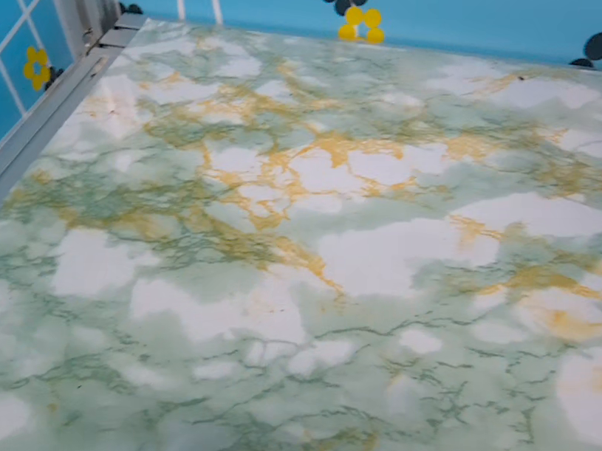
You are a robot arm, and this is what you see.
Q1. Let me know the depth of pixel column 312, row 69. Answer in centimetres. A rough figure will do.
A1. 38cm

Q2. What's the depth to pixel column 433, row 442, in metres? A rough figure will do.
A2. 0.19m

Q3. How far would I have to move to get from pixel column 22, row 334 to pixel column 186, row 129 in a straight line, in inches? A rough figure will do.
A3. 6in

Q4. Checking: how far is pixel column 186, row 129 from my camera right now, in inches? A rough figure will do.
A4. 13in

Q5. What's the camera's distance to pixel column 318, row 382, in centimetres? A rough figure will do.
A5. 21cm

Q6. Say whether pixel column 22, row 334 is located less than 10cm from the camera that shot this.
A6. no

